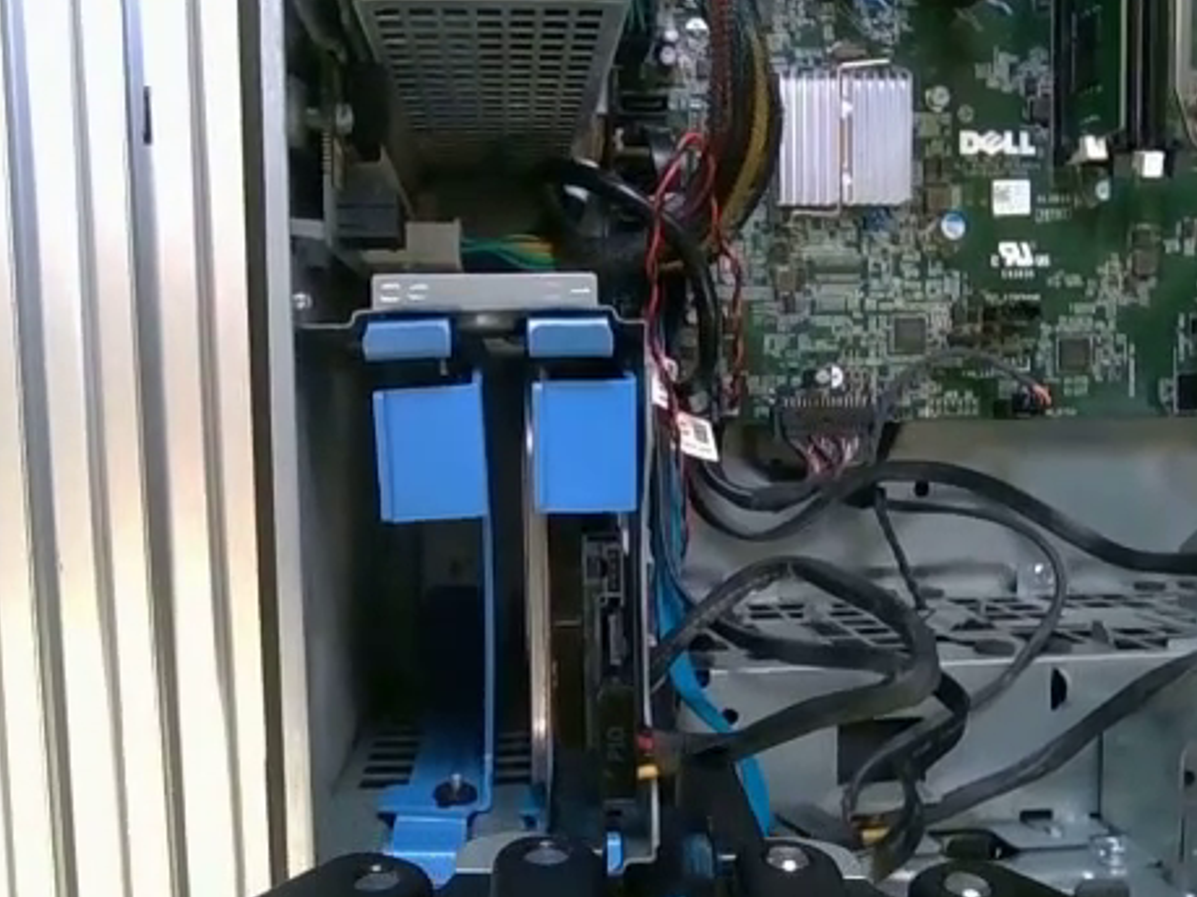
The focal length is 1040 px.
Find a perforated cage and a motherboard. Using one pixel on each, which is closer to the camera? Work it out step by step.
Perforated cage: pixel (494, 82), depth: about 24.0 cm
Motherboard: pixel (1096, 160), depth: about 33.2 cm
Comparison: 24.0 < 33.2
Closer to the camera: perforated cage
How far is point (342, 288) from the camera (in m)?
0.22
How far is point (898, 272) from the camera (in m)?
0.35
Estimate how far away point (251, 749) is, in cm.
35.8
